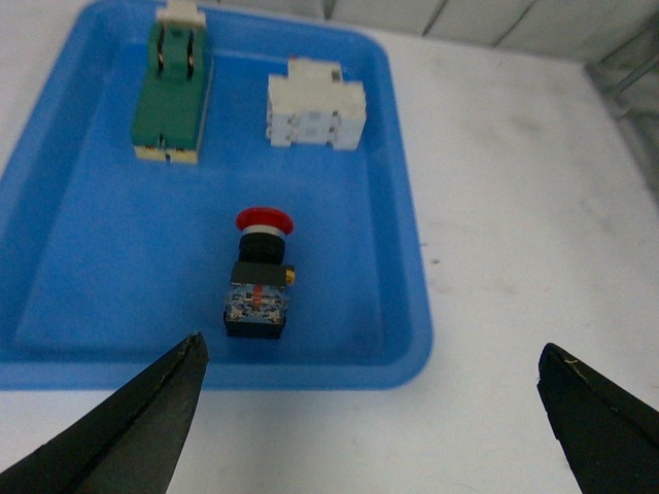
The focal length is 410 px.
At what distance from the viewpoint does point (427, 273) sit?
308 millimetres

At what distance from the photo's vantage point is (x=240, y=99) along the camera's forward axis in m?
0.355

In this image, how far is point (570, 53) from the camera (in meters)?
0.482

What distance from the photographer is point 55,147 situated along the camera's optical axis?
0.900 feet

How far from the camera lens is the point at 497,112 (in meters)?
0.420

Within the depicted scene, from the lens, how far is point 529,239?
13.58 inches

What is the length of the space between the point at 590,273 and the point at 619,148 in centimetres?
18.1

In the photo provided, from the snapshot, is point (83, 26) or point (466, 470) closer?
point (466, 470)

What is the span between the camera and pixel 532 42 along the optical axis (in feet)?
1.539

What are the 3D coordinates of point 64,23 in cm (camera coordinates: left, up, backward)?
(23.5, 20.4, -36.2)

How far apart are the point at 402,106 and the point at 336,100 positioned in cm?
9.9

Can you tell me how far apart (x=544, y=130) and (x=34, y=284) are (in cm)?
46.1

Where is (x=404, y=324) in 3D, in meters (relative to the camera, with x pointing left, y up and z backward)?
(-0.046, -0.044, -0.253)

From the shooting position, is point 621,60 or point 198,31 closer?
point 198,31

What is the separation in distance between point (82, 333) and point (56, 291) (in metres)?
0.034

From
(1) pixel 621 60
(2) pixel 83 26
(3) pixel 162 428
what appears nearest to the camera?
(3) pixel 162 428

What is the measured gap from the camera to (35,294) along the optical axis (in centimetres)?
24.4

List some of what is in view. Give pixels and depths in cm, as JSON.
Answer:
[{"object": "button", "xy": [261, 278], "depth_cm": 24.0}]
